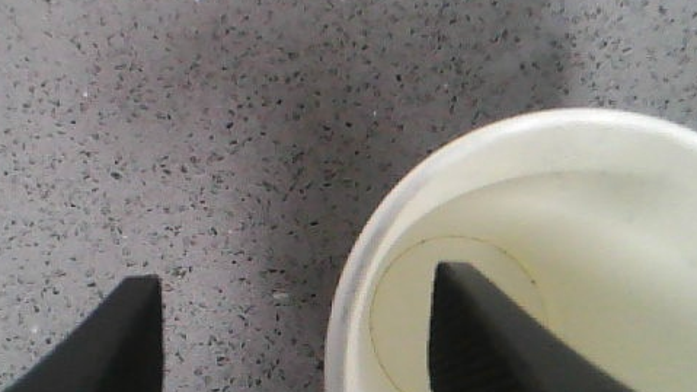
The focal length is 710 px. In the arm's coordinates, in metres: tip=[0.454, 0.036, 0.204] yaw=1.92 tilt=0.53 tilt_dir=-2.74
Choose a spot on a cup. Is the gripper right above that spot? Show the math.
Cup: at (623, 225)
Where the gripper would land: (294, 277)
Gap right in the image ≈ 0.075 m
Gap up in the image ≈ 0.016 m
Image right, in the arm's axes = (cos(yaw), sin(yaw)) = (cos(1.92), sin(1.92)) = (-0.342, 0.940)
Image up, in the arm's axes = (-sin(yaw), cos(yaw)) = (-0.940, -0.342)
Move = gap right × image right + gap up × image up = 0.075 × (-0.342, 0.940) + 0.016 × (-0.940, -0.342) = (-0.041, 0.065) m
New position = tip + move = (0.454, 0.036) + (-0.041, 0.065) = (0.413, 0.101) m
Distance to move = √((-0.041)² + 0.065²) = 0.077 m
Lined up (within 0.02 m)? 0.077 ≥ 0.02, so no
